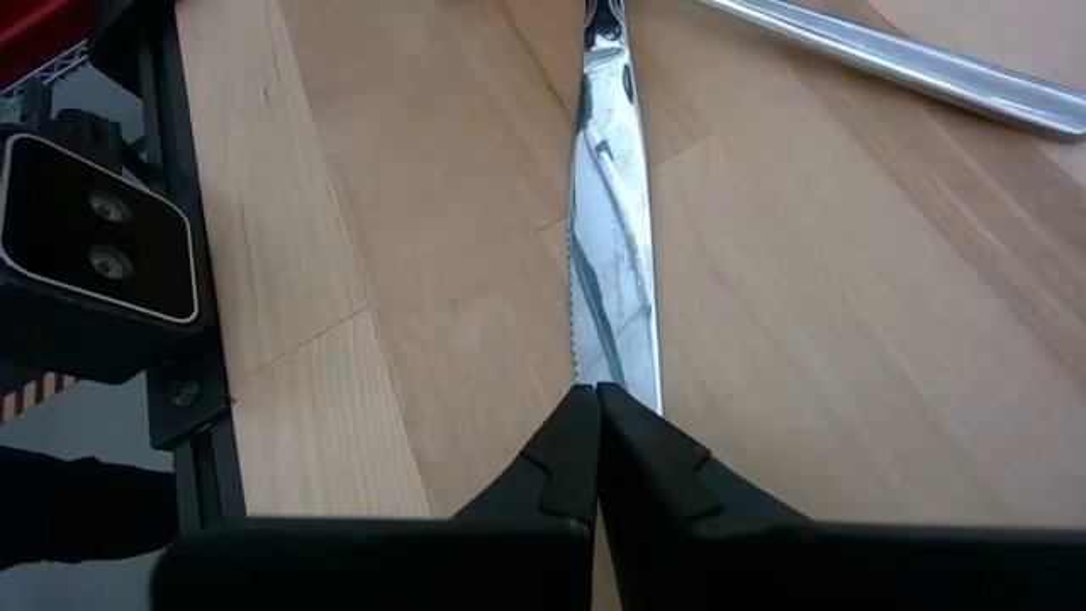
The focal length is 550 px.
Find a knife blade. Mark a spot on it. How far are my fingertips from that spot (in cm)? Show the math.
Where the fingertips would meet: at (598, 401), depth ≈ 10.9 cm
Knife blade: at (613, 285), depth ≈ 11.7 cm
Ahead = object depth - fingertip depth = 11.7 - 10.9 = 0.8 cm
Right of the fingertips ≈ 0.4 cm
Down from the fingertips ≈ -2.3 cm
Straight-line distance = √(ahead² + right² + down²) = √(0.8² + 0.4² + (-2.3)²) = 2.5 cm
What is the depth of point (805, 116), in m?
0.121
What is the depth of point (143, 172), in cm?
18.5
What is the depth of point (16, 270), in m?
0.107
